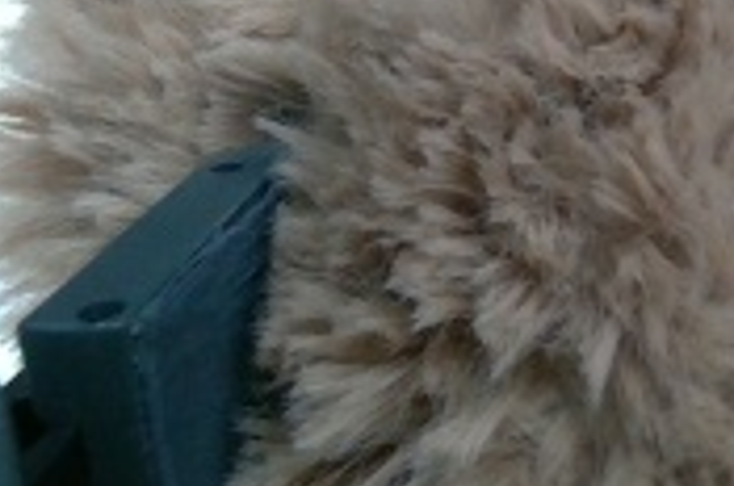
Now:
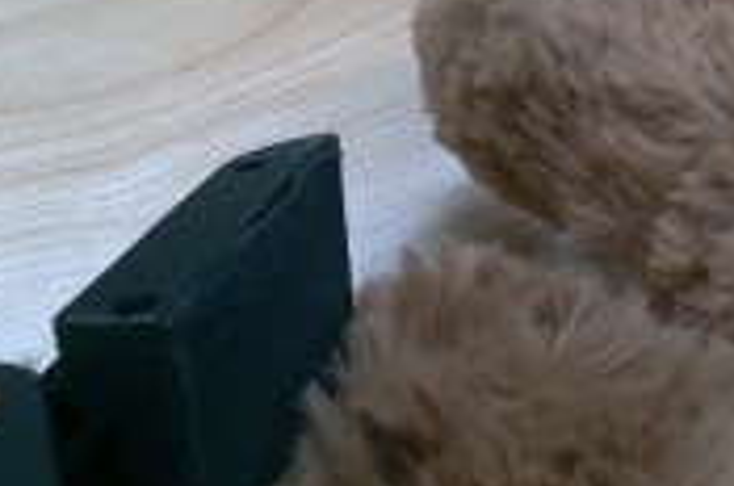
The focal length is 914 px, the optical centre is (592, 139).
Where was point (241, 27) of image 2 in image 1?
out of view
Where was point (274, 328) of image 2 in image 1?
on the gripper
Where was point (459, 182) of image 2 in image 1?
hidden
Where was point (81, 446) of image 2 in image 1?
on the gripper
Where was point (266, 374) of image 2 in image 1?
on the gripper
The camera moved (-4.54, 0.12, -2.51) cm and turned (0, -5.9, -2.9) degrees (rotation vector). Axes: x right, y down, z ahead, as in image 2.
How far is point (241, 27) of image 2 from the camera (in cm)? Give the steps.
In image 1: out of view, so can't triangulate
Estimated depth ≈ 21.7 cm
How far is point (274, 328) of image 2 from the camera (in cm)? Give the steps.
In image 1: it moves with the camera, so can't triangulate
Estimated depth ≈ 7.9 cm
